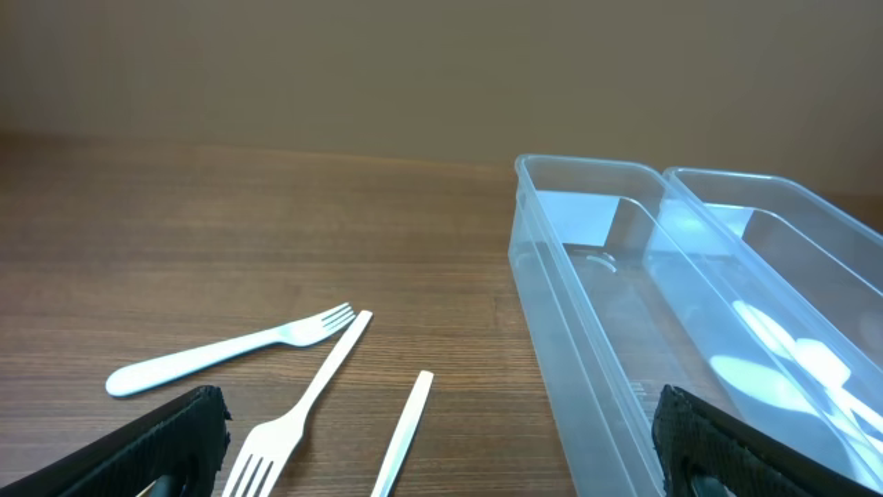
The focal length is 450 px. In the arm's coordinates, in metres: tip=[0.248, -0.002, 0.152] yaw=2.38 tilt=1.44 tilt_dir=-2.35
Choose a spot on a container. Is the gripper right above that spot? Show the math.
Container: at (622, 318)
Going straight down, the gripper lands: below the picture
Error right in the picture: about 0.173 m
Error up in the picture: about 0.226 m
Picture right, in the arm's axes = (cos(yaw), sin(yaw)) = (cos(2.38), sin(2.38)) = (-0.724, 0.690)
Picture up, in the arm's axes = (-sin(yaw), cos(yaw)) = (-0.690, -0.724)
Move = error right * picture right + error up * picture up = 0.173 * (-0.724, 0.690) + 0.226 * (-0.690, -0.724) = (-0.281, -0.044) m
Target = tip + move = (0.248, -0.002) + (-0.281, -0.044) = (-0.033, -0.046) m
Distance to move = sqrt((-0.281)^2 + (-0.044)^2) = 0.284 m
Lined up (within 0.02 m)? 0.284 >= 0.02, so no
